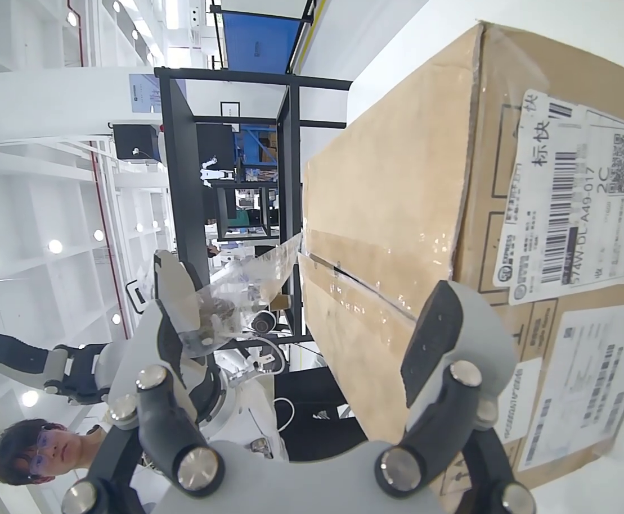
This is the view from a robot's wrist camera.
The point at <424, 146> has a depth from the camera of thirteen centimetres.
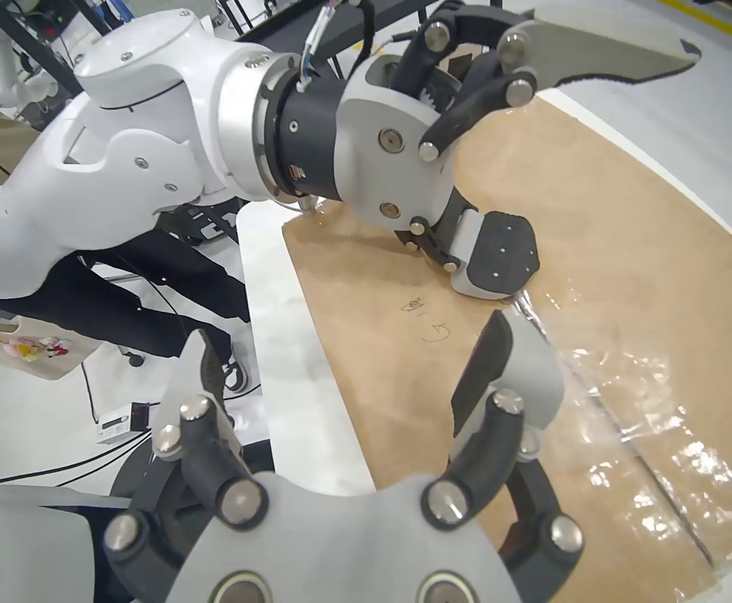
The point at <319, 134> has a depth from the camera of thirteen centimetres.
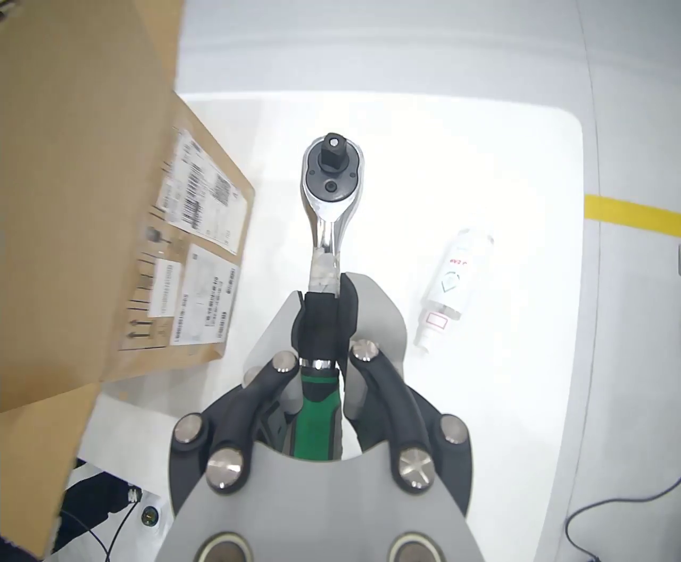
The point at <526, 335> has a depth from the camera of twenty-nine centimetres.
